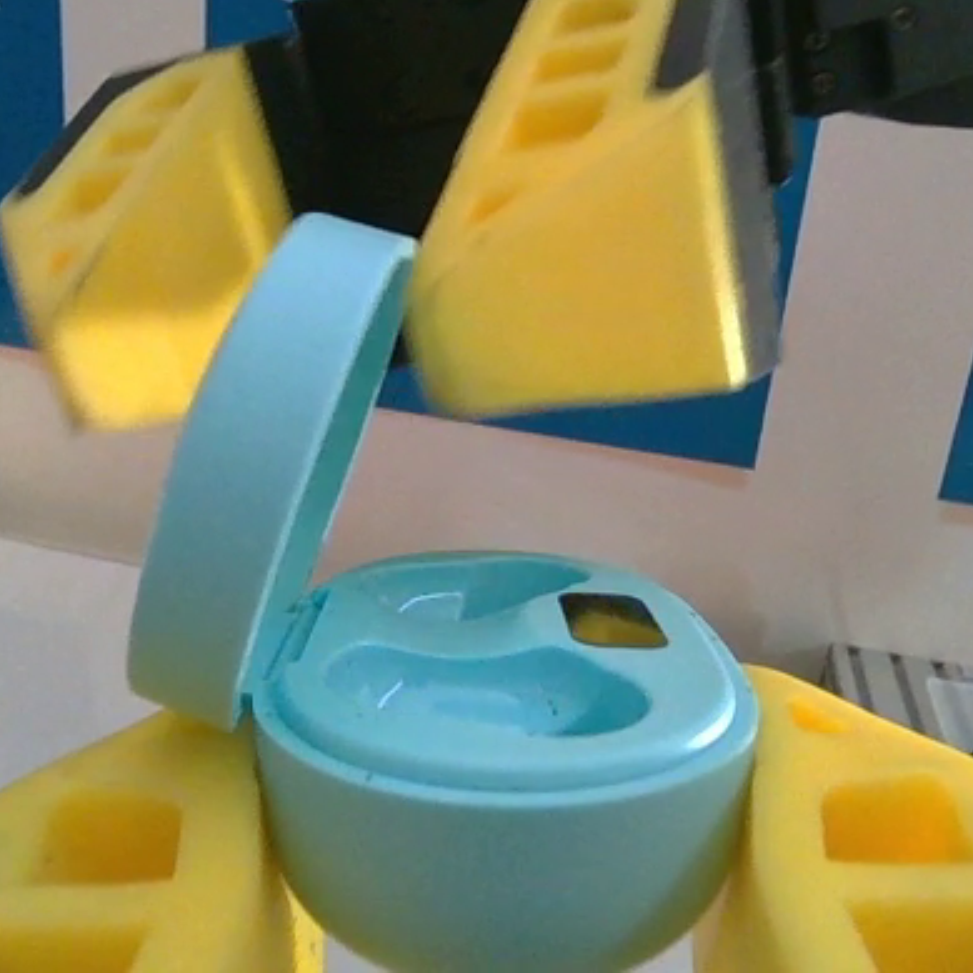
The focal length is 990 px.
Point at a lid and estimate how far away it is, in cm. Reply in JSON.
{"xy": [278, 416], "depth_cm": 7.2}
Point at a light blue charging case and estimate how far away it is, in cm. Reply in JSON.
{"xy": [506, 736], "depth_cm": 7.2}
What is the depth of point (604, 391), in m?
0.10
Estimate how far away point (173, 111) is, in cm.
14.3
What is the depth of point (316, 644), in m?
0.08
